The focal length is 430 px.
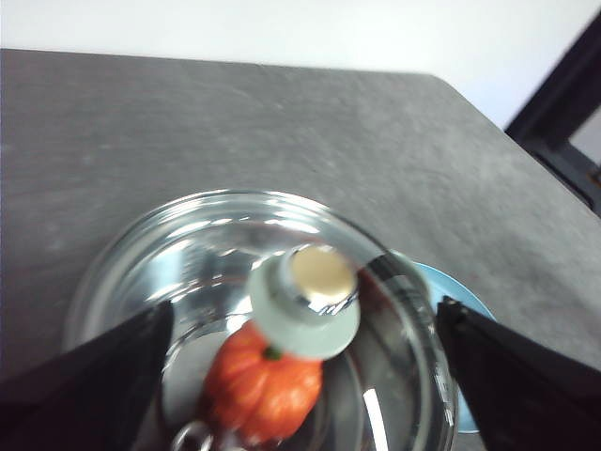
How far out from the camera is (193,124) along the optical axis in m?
0.607

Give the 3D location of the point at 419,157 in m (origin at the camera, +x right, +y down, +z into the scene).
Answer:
(0.206, -0.127, 0.788)

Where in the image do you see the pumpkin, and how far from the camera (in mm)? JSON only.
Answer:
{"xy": [263, 390], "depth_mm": 270}

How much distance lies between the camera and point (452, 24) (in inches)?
39.74

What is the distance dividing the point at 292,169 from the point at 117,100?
0.833ft

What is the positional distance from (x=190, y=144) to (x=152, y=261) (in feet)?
1.057

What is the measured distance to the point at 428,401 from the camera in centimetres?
28.4

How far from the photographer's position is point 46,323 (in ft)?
1.154

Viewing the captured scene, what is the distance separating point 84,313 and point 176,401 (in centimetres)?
11.8

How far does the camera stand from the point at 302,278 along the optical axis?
226mm

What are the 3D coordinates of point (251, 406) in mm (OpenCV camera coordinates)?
(-35, 113, 267)

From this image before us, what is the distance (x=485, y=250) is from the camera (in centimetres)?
66.0

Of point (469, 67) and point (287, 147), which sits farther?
point (469, 67)

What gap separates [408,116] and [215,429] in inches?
30.07

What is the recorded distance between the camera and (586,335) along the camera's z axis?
607mm

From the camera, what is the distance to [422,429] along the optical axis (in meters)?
0.273

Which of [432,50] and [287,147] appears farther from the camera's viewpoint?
[432,50]
